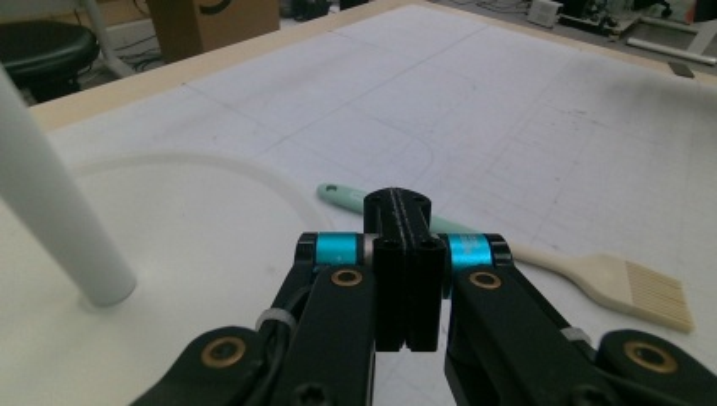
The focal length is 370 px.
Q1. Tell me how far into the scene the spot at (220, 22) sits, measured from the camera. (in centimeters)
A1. 156.8cm

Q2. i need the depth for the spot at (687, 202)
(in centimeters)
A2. 24.8cm

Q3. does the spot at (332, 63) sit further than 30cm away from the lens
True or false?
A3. True

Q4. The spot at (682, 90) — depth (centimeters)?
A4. 39.0cm

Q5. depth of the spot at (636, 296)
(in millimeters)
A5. 182mm

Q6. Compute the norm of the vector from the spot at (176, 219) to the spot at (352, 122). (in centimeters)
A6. 15.5cm

